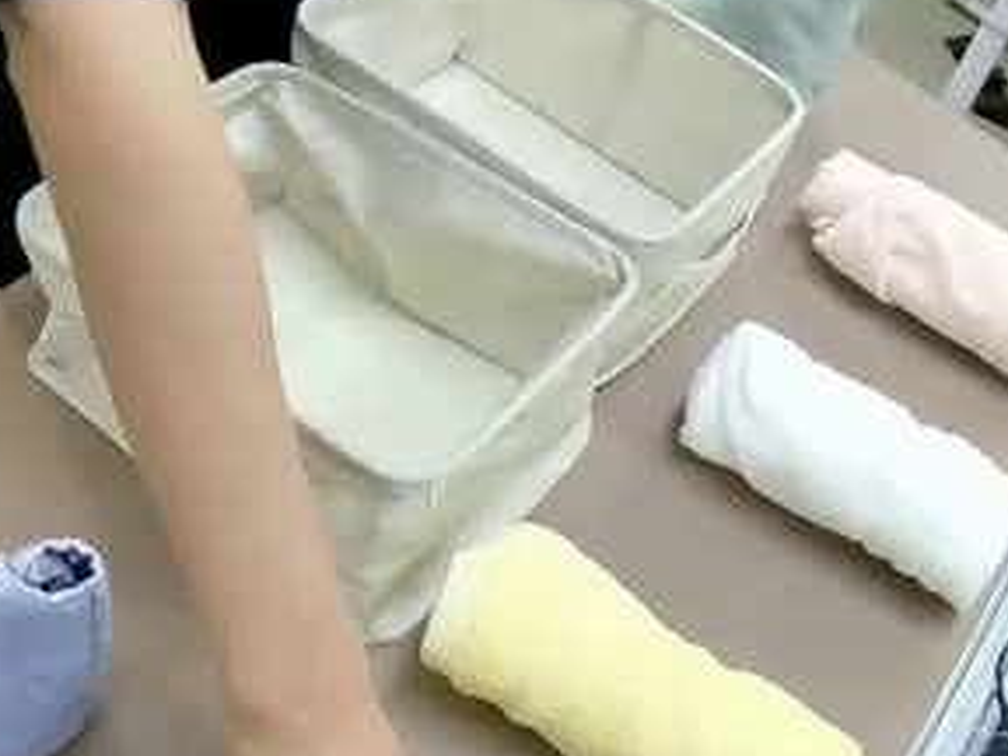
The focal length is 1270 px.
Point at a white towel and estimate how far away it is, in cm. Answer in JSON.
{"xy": [824, 446], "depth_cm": 71.3}
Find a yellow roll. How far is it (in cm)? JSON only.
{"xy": [537, 631], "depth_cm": 60.7}
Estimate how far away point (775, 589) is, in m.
0.732
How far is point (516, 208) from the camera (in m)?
0.693
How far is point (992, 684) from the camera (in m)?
0.908
